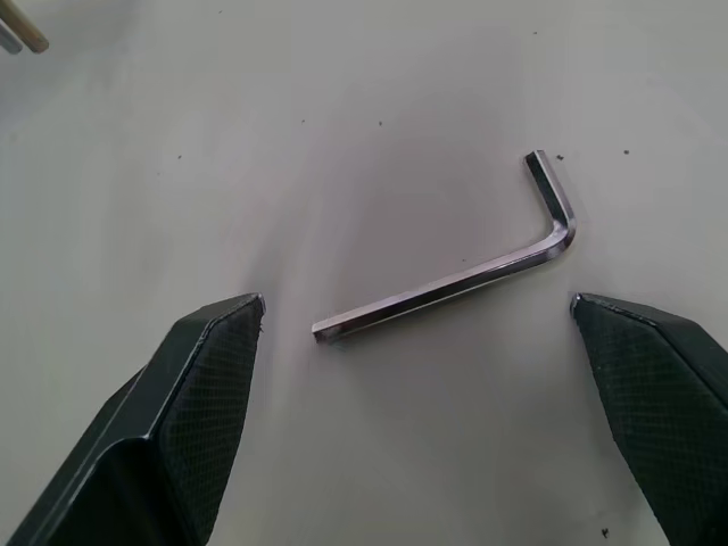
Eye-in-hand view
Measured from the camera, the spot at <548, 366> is 98 millimeters away.
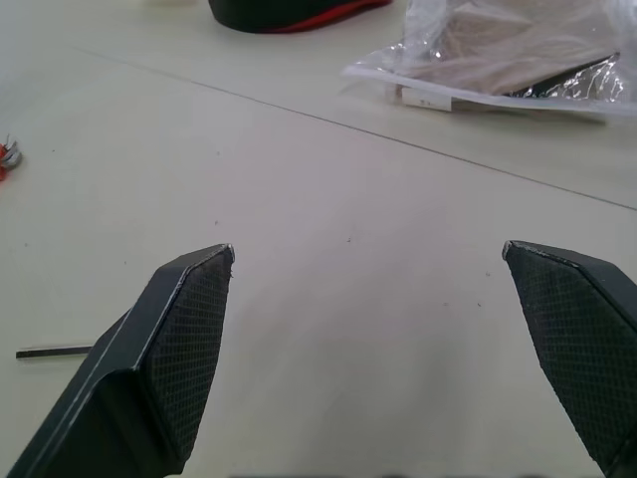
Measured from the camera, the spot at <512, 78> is 272 millimeters away.
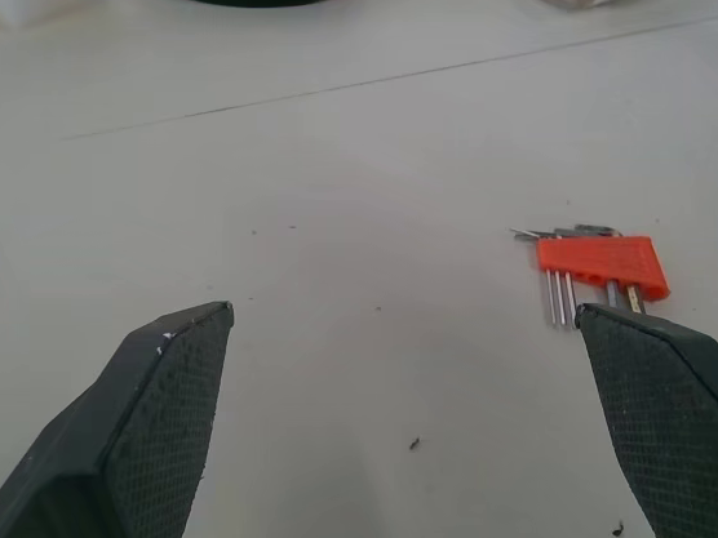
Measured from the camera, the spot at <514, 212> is 230 millimeters away.
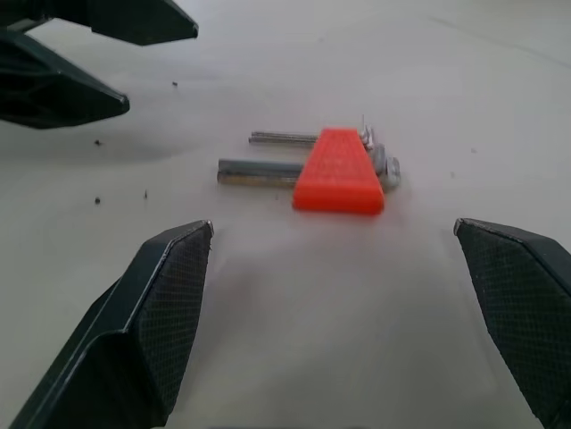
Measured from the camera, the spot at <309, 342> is 88 millimeters away.
